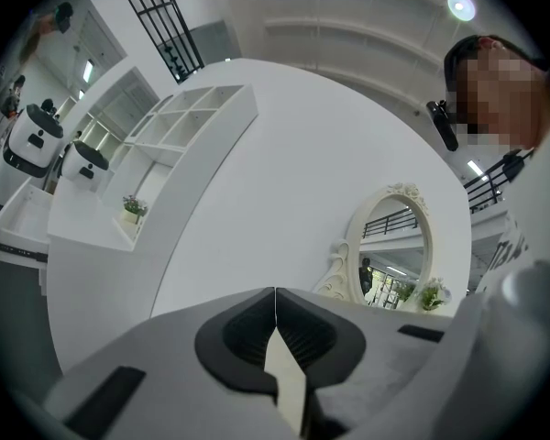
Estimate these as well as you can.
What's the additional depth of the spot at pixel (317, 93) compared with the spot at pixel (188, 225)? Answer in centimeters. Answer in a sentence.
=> From the camera, the spot at pixel (317, 93) is more distant than the spot at pixel (188, 225) by 23.1 cm.
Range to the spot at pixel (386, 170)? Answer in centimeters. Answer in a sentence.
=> The spot at pixel (386, 170) appears at a camera distance of 66.6 cm.
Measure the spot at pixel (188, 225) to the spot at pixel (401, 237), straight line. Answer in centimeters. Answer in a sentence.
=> The straight-line distance between the spot at pixel (188, 225) and the spot at pixel (401, 237) is 111.9 cm.
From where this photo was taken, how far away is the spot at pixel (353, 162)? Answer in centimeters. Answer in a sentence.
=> The picture puts the spot at pixel (353, 162) at a depth of 70.1 cm.
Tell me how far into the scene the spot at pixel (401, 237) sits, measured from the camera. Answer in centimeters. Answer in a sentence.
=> The estimated depth of the spot at pixel (401, 237) from the camera is 53.8 cm.
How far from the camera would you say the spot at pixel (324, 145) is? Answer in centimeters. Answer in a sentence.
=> The camera sees the spot at pixel (324, 145) at a depth of 75.4 cm.
